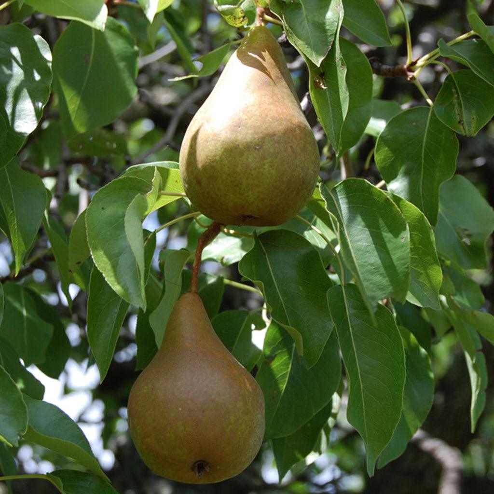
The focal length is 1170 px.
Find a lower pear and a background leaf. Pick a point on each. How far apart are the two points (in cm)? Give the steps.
Lower pear: pixel (194, 404), depth ≈ 57.7 cm
Background leaf: pixel (292, 287), depth ≈ 64.4 cm
Offset across the image ≈ 7.5 cm
Depth offset = 64.4 - 57.7 = 6.7 cm
Total distance = sqrt(offset across the image^2 + depth offset^2) = sqrt(7.5^2 + 6.7^2) = 10.1 cm
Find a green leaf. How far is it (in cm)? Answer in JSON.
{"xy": [369, 367], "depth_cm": 60.8}
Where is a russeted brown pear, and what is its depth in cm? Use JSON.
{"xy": [251, 141], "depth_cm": 57.2}
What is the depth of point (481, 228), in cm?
81.6
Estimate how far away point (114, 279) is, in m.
0.557
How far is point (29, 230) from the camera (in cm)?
67.0
